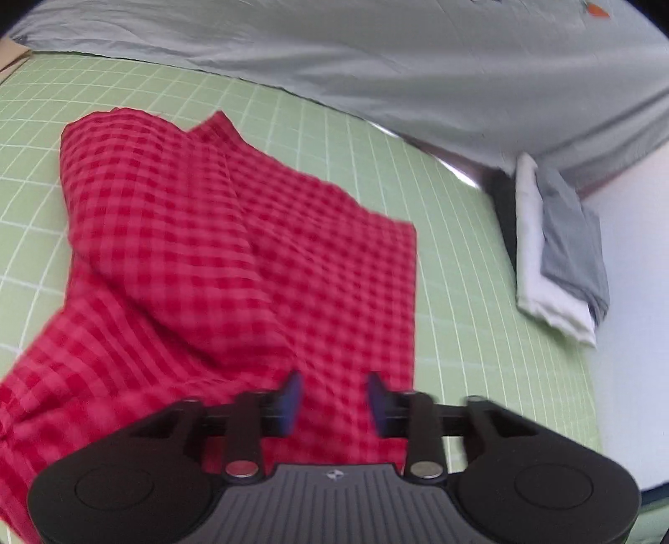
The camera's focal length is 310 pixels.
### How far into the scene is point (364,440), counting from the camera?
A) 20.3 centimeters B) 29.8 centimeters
A

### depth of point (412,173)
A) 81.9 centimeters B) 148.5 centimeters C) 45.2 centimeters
C

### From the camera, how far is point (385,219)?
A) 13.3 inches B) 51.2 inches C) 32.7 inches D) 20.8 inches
A

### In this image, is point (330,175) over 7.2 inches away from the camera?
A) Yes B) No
A

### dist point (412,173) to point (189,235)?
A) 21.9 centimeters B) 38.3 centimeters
B

